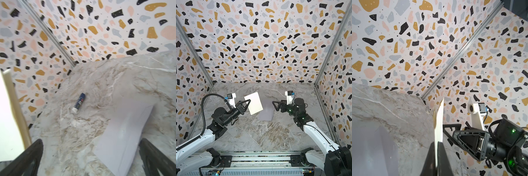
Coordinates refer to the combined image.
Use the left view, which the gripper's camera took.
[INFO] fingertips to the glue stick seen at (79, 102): 0.411 meters
